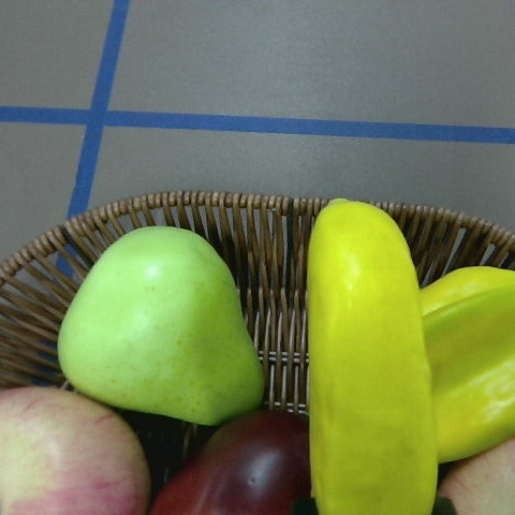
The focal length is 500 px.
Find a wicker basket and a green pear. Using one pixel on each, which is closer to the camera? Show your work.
Wicker basket: pixel (243, 216), depth ≈ 23.2 cm
Green pear: pixel (157, 322), depth ≈ 17.6 cm
Compare the depths: 17.6 < 23.2
Closer to the camera: green pear
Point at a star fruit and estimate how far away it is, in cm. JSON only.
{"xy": [500, 353], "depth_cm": 17.2}
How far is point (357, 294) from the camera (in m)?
0.11
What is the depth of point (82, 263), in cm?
22.9
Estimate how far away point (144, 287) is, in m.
0.18
